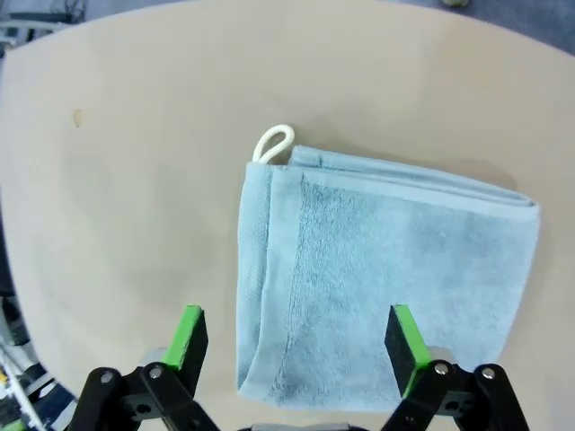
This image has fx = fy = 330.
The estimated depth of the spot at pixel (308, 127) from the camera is 200 millimetres.
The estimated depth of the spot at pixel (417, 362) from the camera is 93 millimetres.
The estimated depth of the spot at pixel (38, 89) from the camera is 284 millimetres.
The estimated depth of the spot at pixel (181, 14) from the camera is 205 millimetres.
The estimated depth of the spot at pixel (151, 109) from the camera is 235 millimetres.
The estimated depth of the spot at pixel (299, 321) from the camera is 206 millimetres.
